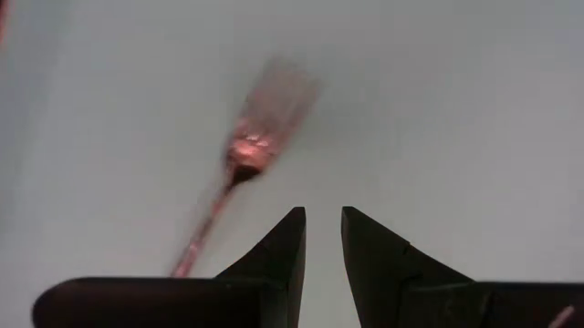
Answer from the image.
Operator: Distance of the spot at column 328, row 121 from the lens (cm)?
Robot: 14.8 cm
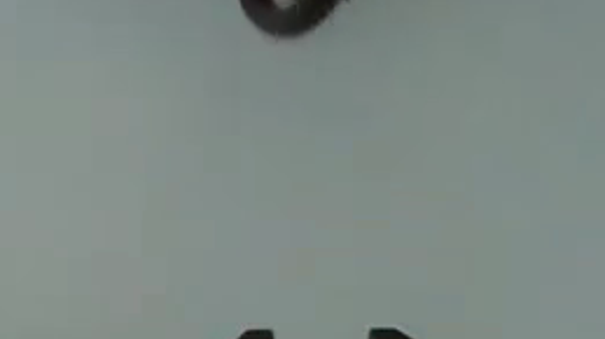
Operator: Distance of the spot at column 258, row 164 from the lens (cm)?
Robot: 28.3 cm
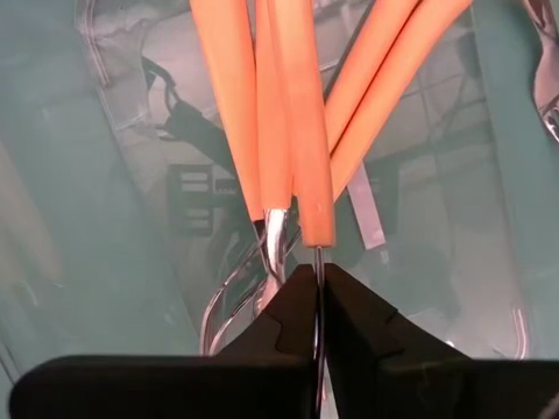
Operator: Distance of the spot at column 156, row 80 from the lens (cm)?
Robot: 14.3 cm
